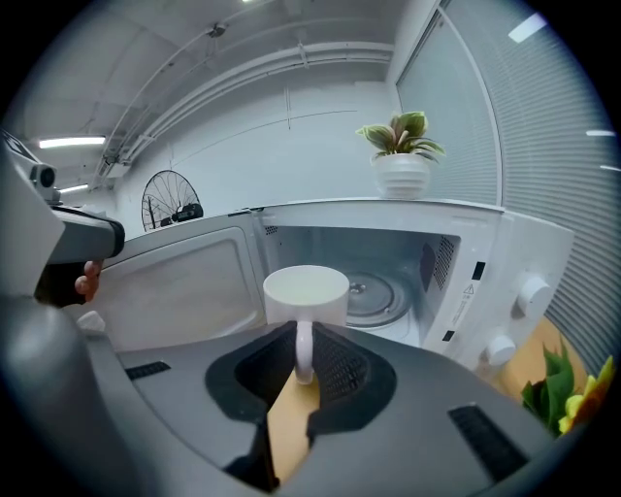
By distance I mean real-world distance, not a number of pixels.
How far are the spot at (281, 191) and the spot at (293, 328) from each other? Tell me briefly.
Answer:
Looks like 1936 mm.
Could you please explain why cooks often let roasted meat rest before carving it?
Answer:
Resting helps the meat hold on to its juices when it is cut.
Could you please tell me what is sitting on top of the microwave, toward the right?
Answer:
A potted plant
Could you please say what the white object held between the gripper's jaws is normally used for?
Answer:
Holding drinks
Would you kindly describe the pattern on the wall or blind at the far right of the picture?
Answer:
It has a pattern of thin, closely spaced parallel lines.
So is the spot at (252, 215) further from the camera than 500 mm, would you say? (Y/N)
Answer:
N
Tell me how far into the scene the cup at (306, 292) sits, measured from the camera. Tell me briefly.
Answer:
120 mm, roughly.
